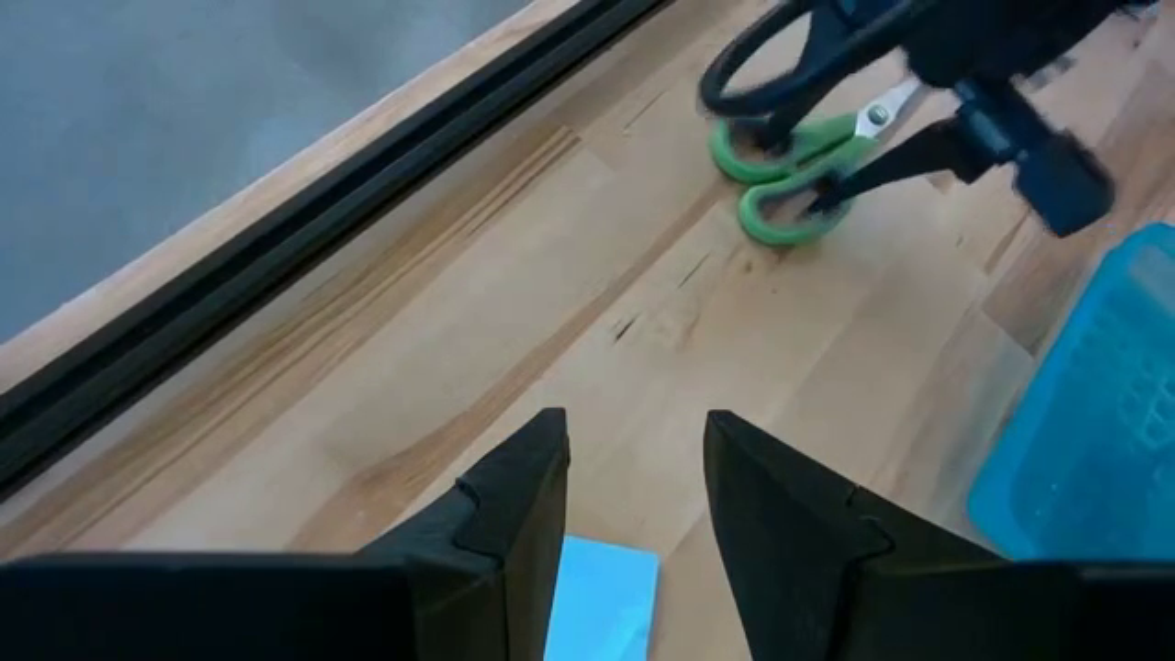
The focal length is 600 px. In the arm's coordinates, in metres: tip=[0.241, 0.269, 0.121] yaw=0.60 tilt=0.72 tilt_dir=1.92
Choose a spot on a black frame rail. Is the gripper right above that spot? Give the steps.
Black frame rail: pixel (83, 388)
Where the gripper would land: (543, 501)
Gap right in the picture ≈ -0.164 m
Gap up in the picture ≈ 0.033 m
Picture right, in the arm's axes = (cos(yaw), sin(yaw)) = (cos(0.60), sin(0.60)) = (0.825, 0.565)
Picture up, in the arm's axes = (-sin(yaw), cos(yaw)) = (-0.565, 0.825)
Move = gap right × picture right + gap up × picture up = -0.164 × (0.825, 0.565) + 0.033 × (-0.565, 0.825) = (-0.154, -0.065) m
Goal = tip + move = (0.241, 0.269) + (-0.154, -0.065) = (0.087, 0.204) m
Length of the move = √((-0.154)² + (-0.065)²) = 0.167 m
Lined up (within 0.02 m)? 0.167 ≥ 0.02, so no
